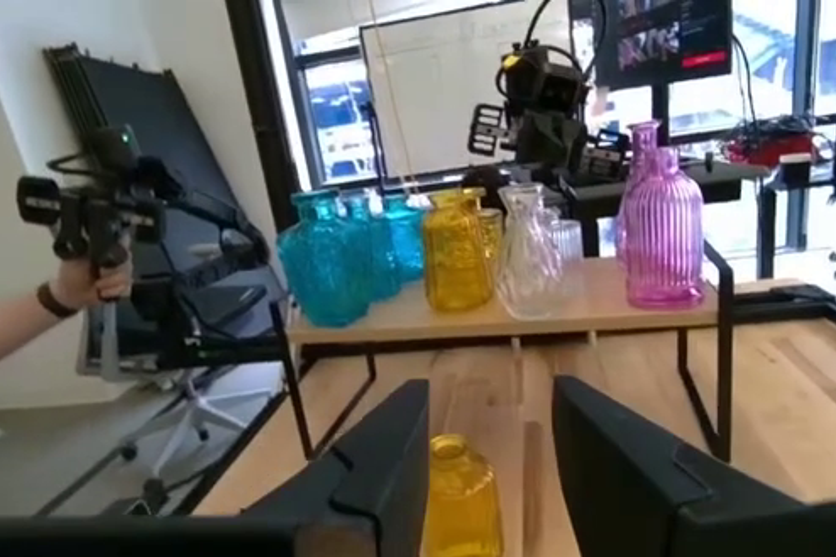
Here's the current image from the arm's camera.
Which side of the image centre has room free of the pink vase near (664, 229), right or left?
Left
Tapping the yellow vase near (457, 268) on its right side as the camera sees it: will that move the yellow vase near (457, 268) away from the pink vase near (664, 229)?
Yes
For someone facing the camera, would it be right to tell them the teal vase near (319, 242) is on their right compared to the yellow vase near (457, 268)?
Yes
